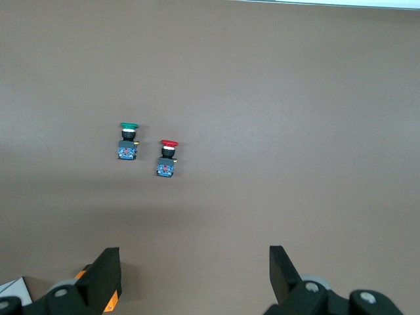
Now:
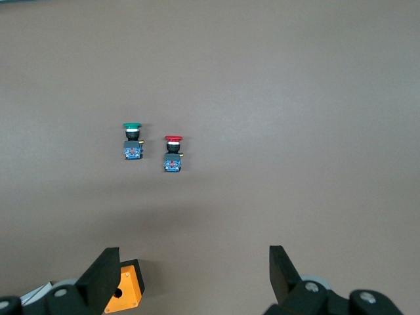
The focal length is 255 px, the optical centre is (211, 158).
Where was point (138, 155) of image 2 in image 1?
[131, 156]
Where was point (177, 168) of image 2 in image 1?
[169, 173]
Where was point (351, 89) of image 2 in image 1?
[346, 116]
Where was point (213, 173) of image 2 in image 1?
[205, 182]
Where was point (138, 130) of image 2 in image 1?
[134, 131]
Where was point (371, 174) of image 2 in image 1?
[356, 199]
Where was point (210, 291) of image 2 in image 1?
[188, 300]
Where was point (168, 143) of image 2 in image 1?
[163, 147]
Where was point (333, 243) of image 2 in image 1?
[314, 263]
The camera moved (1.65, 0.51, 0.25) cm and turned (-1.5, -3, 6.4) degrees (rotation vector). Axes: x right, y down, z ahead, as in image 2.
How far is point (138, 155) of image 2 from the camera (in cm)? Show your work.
In image 1: (131, 156)
Lens distortion: small
Without the rotation = (131, 156) rotated by (1.5, 3, -6.4) degrees = (145, 157)
Shift in x = 145 − 138 = 7 px, too small to triangulate
Depth ≈ 55.2 cm
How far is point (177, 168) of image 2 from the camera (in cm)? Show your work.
In image 1: (169, 173)
Lens distortion: small
Without the rotation = (169, 173) rotated by (1.5, 3, -6.4) degrees = (184, 170)
Shift in x = 184 − 177 = 7 px, too small to triangulate
Depth ≈ 55.3 cm
